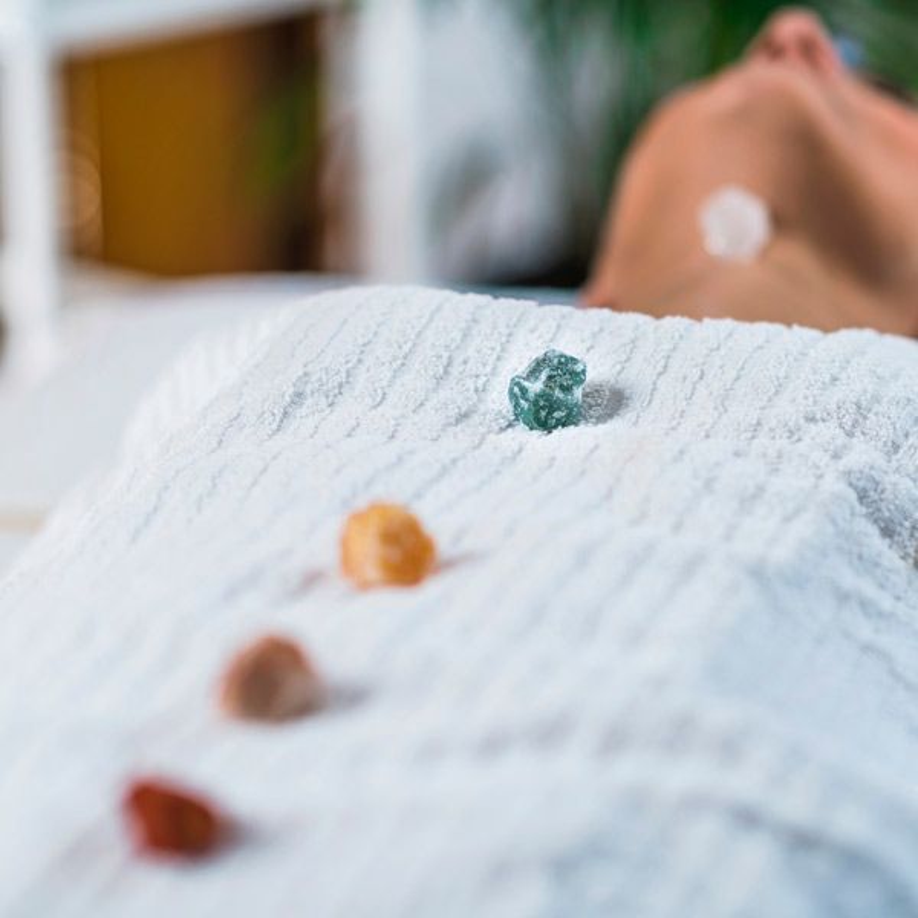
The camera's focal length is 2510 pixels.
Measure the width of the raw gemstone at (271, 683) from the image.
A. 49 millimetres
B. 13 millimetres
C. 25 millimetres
C
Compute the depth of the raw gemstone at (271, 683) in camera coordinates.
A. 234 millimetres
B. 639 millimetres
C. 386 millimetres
B
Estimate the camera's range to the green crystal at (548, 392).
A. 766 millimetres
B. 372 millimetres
A
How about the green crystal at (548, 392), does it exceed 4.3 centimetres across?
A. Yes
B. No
B
